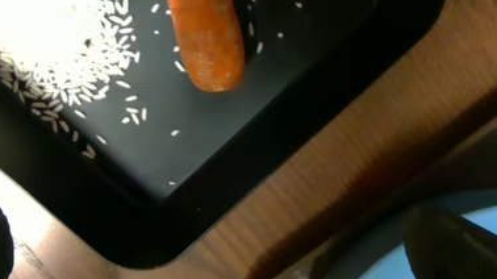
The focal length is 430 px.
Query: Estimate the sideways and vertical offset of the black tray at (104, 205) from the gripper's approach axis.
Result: Left 1.9 inches, then down 3.0 inches.
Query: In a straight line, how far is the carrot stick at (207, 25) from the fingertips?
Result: 4.0 inches.
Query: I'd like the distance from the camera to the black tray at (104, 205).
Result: 8.2 inches.
